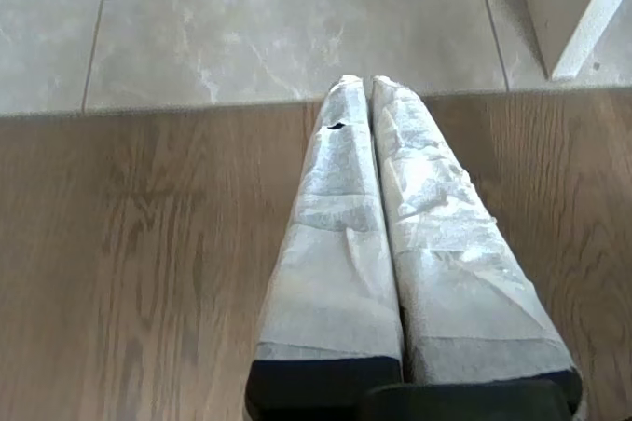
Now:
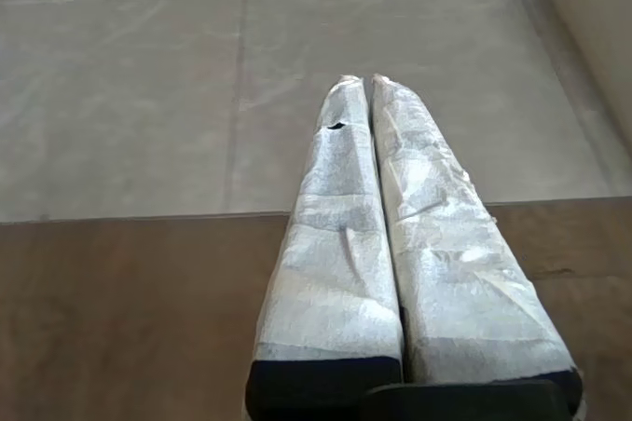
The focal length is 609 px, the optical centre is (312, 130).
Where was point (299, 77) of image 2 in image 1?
out of view
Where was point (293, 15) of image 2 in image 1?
out of view
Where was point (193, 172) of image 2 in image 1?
[51, 64]
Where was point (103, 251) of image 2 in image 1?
out of view
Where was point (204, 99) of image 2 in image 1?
out of view
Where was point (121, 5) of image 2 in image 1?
out of view
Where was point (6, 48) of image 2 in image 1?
out of view
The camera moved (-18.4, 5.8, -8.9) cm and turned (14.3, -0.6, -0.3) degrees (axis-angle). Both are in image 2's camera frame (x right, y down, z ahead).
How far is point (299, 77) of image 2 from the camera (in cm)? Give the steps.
Same point in image 1: out of view, so can't triangulate
Estimated depth ≈ 115.3 cm
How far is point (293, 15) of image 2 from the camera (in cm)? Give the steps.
Same point in image 1: out of view, so can't triangulate
Estimated depth ≈ 129.5 cm
